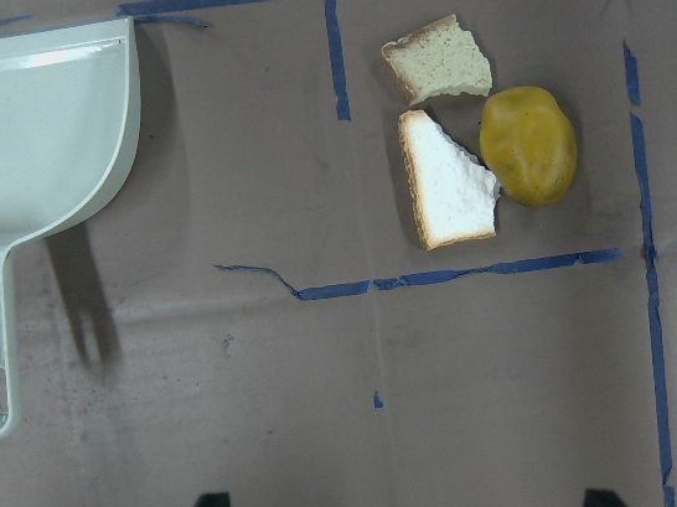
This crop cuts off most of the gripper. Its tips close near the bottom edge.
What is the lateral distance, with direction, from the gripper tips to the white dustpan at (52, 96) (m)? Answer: 0.253 meters left
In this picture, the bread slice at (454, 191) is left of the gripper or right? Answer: right
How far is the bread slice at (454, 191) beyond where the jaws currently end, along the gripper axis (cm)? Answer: 30.7 centimeters
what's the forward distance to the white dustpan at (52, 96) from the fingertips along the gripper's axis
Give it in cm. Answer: 30.8 centimeters
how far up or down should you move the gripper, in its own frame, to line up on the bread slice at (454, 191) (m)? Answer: 0.108 meters up
